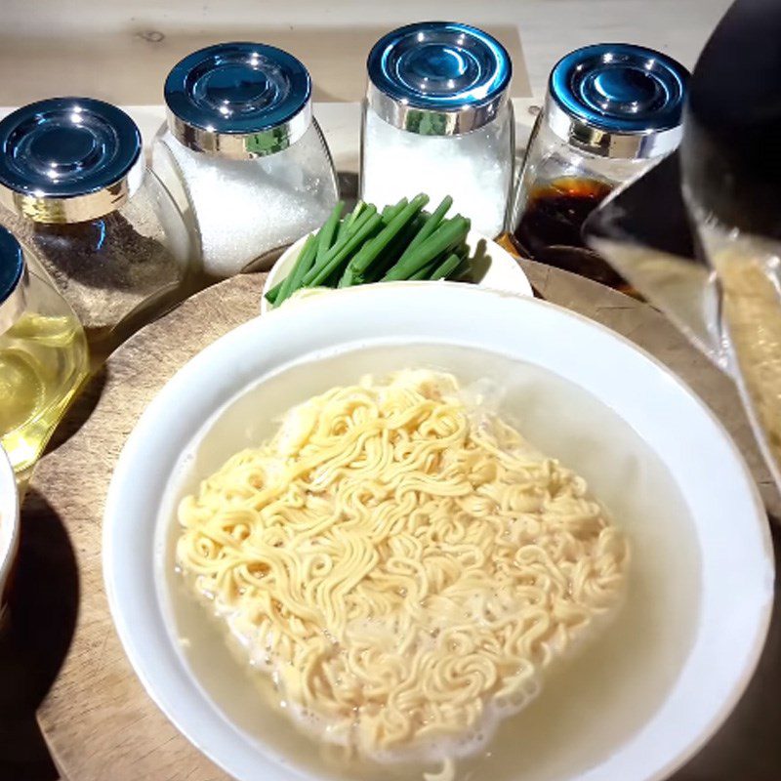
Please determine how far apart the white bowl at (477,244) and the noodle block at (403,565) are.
16.5 cm
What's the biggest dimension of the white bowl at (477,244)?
9.8 cm
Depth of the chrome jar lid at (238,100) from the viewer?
59.9 cm
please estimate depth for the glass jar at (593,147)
60.3 cm
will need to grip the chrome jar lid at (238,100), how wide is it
5.6 cm
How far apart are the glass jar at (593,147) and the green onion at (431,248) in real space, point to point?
7.6 cm
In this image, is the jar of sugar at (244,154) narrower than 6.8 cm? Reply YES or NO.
NO
